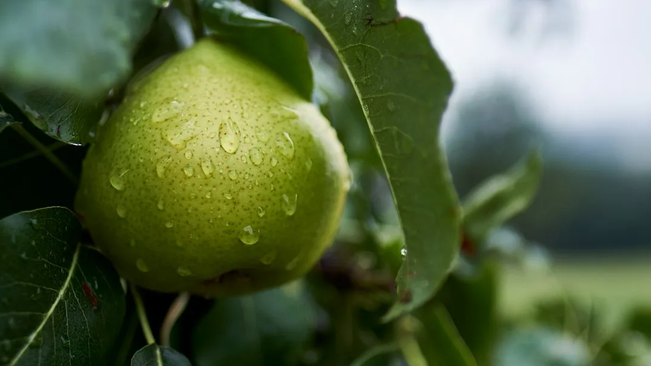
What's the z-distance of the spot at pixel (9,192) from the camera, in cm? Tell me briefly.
The estimated depth of the spot at pixel (9,192) from the camera is 22.1 centimeters.

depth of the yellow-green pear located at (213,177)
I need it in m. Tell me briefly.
The yellow-green pear located at (213,177) is at a depth of 0.202 meters.

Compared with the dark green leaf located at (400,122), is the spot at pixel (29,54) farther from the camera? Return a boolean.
False

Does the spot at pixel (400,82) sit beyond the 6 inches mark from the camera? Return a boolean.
True

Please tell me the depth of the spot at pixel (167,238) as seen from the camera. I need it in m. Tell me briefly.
The camera sees the spot at pixel (167,238) at a depth of 0.202 meters.

